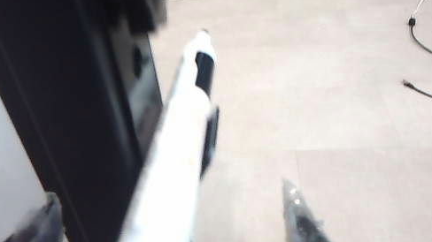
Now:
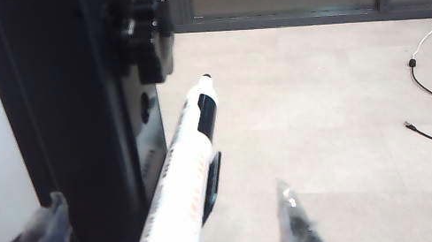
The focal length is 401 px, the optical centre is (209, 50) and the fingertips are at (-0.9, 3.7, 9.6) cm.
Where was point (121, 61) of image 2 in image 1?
[108, 10]
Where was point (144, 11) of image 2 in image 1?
out of view
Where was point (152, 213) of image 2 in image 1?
[146, 167]
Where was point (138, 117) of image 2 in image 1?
[130, 72]
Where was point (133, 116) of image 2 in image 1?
[124, 70]
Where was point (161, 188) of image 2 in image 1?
[156, 142]
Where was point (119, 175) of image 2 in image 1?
[111, 131]
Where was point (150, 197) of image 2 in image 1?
[145, 152]
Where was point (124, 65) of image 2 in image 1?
[111, 15]
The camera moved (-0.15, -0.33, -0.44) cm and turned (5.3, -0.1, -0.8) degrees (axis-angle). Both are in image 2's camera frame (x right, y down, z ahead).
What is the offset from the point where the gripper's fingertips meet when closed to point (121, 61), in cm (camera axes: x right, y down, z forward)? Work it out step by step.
Match in image 1: (108, 10)
Lens distortion: small
Without the rotation = (108, 10) rotated by (-5.3, 0.1, 0.8) degrees = (110, 46)
Shift in y = 46 − 61 = -15 px
Pixels from centre = 46 − 50 = -4 px
Depth = (focal length × move down − pixels from centre × move ahead) ÷ shift = (401 × (-0.33) − (-4) × (-0.44)) ÷ (-15) = (-132.33 − 1.76) ÷ (-15) = -134.09 ÷ (-15) = 8.9 cm
Right of the camera = (x − centre x) × depth ÷ focal length = (121 − 209) × 8.9 ÷ 401 = -2.0 cm
Down from the camera = (y − centre y) × depth ÷ focal length = (61 − 50) × 8.9 ÷ 401 = 0.2 cm
Offset = (right, down, depth) − fingertips = (-2.0, 0.2, 8.9) − (-0.9, 3.7, 9.6) = (-1.1, -3.5, -0.7) cm
Is that point where the fingertips would close? no
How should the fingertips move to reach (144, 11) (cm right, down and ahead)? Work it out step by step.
Match in image 1: out of view, so can't triangulate
Depth ≈ 9.5 cm
Right of the camera = (x − centre x) × depth ÷ focal length = (144 − 209) × 9.5 ÷ 401 = -1.5 cm
Down from the camera = (y − centre y) × depth ÷ focal length = (11 − 50) × 9.5 ÷ 401 = -0.9 cm
Offset = (right, down, depth) − fingertips = (-1.5, -0.9, 9.5) − (-0.9, 3.7, 9.6) = (-0.6, -4.6, -0.1) cm
Is that point where the fingertips would close? no
